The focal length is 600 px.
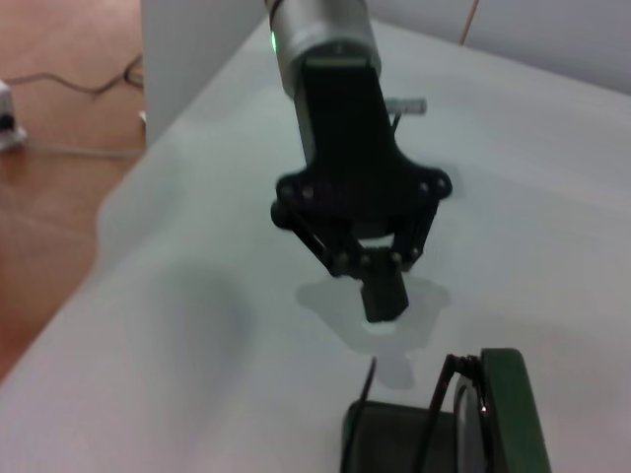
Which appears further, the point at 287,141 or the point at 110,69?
the point at 110,69

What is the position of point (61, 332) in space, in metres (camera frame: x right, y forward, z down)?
(-0.144, 0.334, 0.052)

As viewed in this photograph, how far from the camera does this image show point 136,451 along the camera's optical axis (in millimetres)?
298

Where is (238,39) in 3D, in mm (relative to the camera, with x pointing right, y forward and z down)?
(-104, 743, -246)

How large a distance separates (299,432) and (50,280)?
1.153m

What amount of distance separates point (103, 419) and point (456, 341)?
0.219 meters

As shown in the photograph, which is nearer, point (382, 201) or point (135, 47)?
point (382, 201)

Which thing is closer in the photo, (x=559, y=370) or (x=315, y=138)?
(x=315, y=138)

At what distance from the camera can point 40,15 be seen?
206.8cm

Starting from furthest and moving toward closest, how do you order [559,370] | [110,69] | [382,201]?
[110,69] > [559,370] > [382,201]

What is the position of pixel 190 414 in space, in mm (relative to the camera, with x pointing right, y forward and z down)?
(-70, 318, 93)

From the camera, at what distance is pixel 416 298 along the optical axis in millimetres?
412

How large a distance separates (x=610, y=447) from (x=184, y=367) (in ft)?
0.837

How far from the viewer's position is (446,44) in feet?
2.287

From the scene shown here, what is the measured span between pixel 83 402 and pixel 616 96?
649mm

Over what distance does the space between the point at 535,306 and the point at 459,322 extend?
0.065 meters

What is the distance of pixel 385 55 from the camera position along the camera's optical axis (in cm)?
65.1

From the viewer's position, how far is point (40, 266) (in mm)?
1341

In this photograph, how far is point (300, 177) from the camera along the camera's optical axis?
291mm

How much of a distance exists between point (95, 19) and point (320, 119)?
2083mm

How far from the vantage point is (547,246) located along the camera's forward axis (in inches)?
18.89

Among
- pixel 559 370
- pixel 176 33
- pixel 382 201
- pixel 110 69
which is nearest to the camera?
pixel 382 201

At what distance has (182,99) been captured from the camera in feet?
2.678
